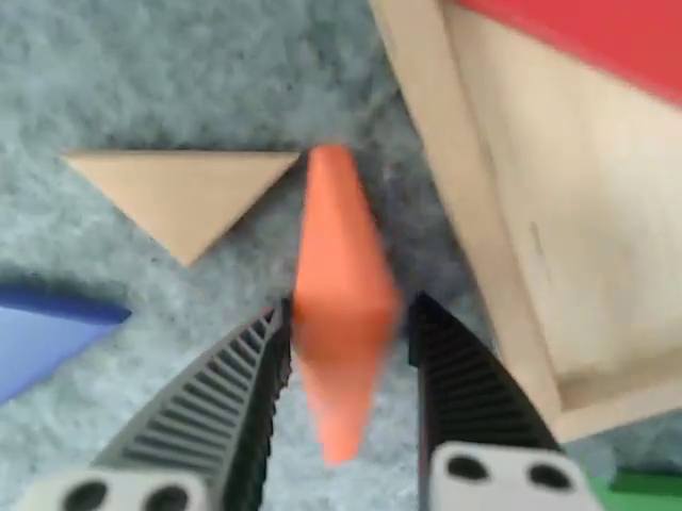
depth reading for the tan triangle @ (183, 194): 100 millimeters
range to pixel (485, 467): 73 millimeters
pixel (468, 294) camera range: 119 millimeters
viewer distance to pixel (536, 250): 112 millimeters
